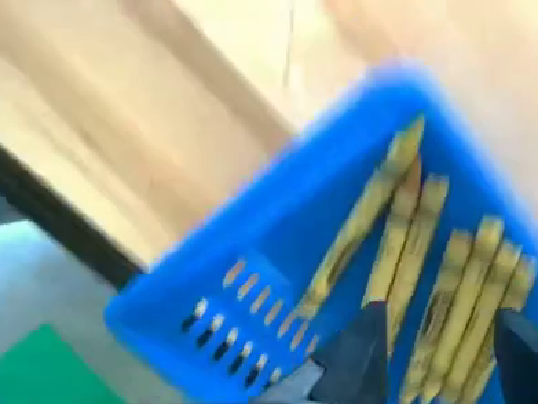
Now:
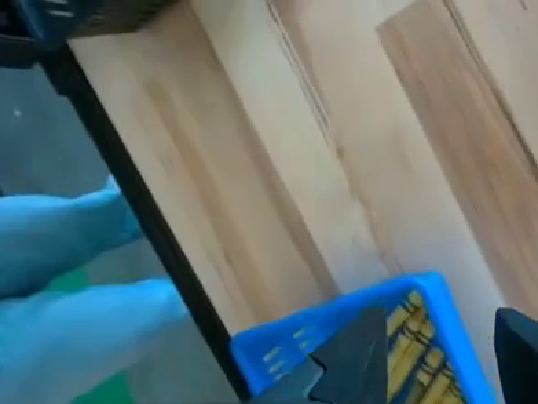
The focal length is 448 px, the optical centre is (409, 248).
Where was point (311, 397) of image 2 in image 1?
on the gripper
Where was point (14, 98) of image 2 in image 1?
out of view
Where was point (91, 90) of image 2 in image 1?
out of view
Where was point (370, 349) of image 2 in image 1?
on the gripper
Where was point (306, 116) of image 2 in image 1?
out of view
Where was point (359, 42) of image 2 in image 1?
out of view
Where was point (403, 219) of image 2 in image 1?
out of view
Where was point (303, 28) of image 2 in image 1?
out of view
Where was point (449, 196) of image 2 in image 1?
out of view
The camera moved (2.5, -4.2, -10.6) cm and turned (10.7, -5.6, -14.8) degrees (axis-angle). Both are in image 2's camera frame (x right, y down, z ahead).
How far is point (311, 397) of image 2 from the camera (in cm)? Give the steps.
Same point in image 1: it moves with the camera, so can't triangulate
Estimated depth ~ 6.2 cm
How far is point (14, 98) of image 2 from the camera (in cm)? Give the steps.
Same point in image 1: out of view, so can't triangulate
Estimated depth ~ 111.0 cm
